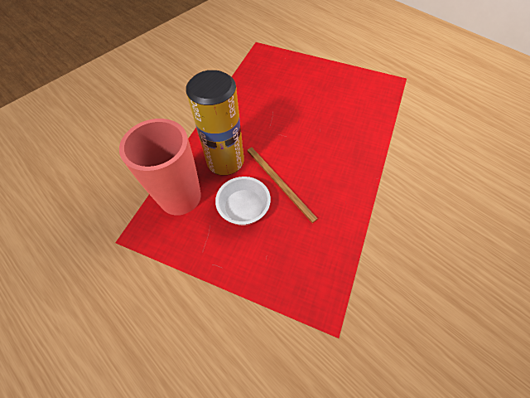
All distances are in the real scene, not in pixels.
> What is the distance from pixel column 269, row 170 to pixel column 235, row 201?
About 6.6cm.
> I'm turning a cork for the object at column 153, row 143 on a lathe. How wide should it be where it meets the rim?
About 5.9cm.
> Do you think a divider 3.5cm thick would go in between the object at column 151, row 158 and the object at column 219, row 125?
No.
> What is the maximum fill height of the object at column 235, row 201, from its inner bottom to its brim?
About 1.7cm.
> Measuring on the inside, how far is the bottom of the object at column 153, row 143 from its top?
About 10.4cm.
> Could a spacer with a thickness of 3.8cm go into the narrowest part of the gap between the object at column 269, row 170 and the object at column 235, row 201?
No.
